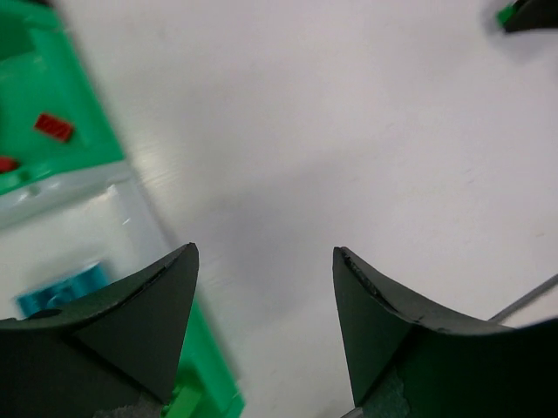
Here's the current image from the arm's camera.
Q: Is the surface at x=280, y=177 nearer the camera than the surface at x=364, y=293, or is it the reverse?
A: the surface at x=364, y=293
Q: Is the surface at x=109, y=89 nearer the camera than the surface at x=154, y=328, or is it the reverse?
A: the surface at x=154, y=328
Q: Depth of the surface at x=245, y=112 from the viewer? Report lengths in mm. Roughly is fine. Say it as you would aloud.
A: three hundred thirty millimetres
